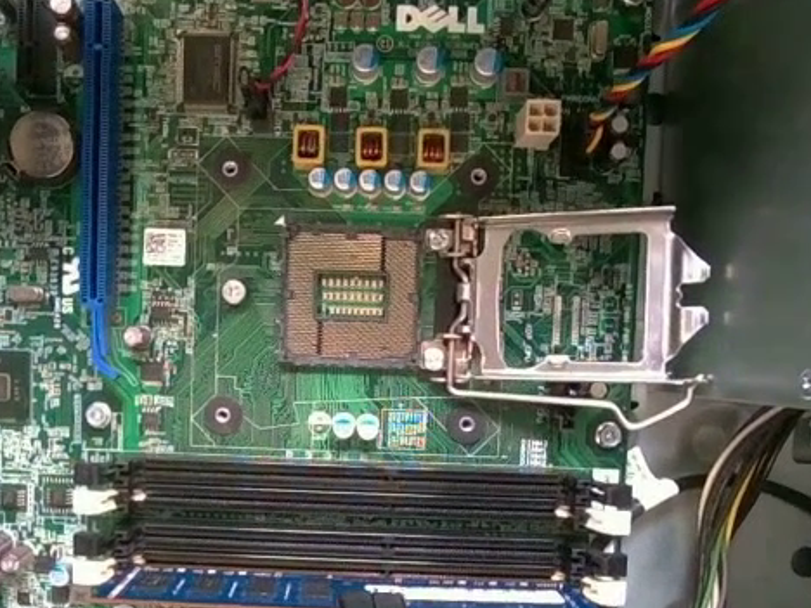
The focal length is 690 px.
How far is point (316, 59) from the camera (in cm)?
20.6
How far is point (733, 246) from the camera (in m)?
0.171
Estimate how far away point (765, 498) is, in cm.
22.0
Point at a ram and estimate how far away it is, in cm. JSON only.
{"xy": [309, 589], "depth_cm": 19.9}
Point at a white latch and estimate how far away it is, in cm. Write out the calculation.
Position in the image: (607, 591)
Edge pixels: (583, 593), (626, 593)
Apparent size = 626 - 583 = 43 px
Physical size ≈ 1.2 cm
Depth = focal length * physical size / apparent size = 690 * 1.2 / 43 = 19.3 cm
